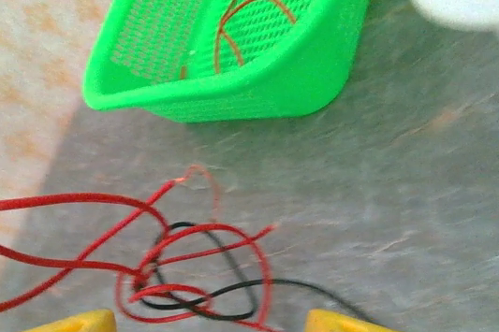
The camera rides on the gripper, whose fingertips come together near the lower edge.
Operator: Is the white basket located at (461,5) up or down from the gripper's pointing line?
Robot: Up
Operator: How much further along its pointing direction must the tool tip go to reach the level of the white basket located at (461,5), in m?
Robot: 0.072 metres
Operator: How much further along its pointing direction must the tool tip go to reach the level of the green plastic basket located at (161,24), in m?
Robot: 0.367 metres
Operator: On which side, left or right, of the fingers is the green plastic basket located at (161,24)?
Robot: Left
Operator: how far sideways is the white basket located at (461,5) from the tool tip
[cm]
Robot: Right: 8.6 centimetres
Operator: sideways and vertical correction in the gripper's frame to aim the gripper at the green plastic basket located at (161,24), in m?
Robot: Left: 0.053 metres / up: 0.060 metres
